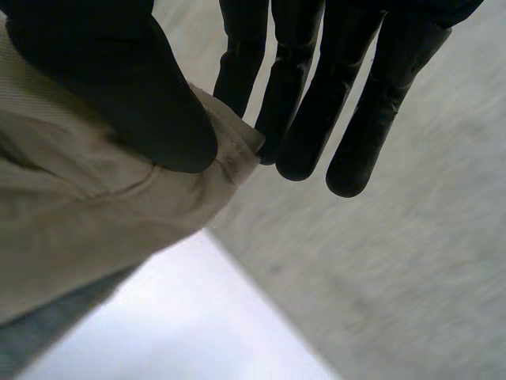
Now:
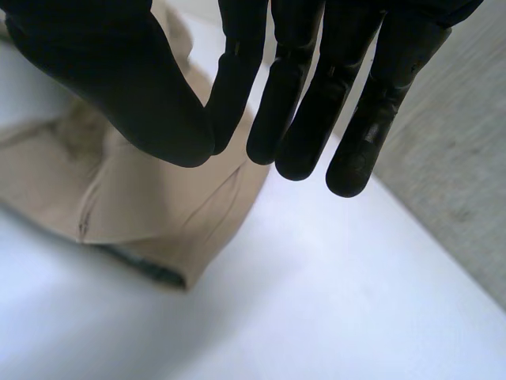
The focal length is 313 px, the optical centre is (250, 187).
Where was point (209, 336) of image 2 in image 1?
out of view
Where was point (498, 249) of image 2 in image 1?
[291, 303]
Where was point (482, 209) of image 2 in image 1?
[279, 272]
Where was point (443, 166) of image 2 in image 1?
[252, 238]
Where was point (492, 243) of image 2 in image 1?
[287, 299]
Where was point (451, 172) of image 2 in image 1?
[257, 243]
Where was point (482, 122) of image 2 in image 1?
[273, 204]
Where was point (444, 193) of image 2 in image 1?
[254, 260]
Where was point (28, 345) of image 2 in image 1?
out of view
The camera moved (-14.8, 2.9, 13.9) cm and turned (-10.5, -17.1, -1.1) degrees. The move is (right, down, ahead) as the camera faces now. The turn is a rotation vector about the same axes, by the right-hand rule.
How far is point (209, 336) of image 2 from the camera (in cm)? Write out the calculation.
Match in image 1: out of view, so can't triangulate
Depth by eye ≈ 23.3 cm
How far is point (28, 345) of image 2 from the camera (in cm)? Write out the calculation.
Match in image 1: out of view, so can't triangulate
Depth by eye ≈ 17.8 cm
